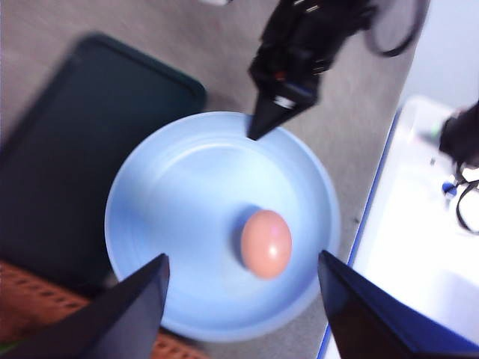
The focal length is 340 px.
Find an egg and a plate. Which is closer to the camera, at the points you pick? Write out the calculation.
Egg: pixel (266, 244), depth ≈ 27.9 cm
Plate: pixel (185, 192), depth ≈ 33.6 cm
Comparison: 27.9 < 33.6
Closer to the camera: egg
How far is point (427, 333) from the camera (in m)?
0.07
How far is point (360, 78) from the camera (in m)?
0.46
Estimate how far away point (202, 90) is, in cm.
41.0
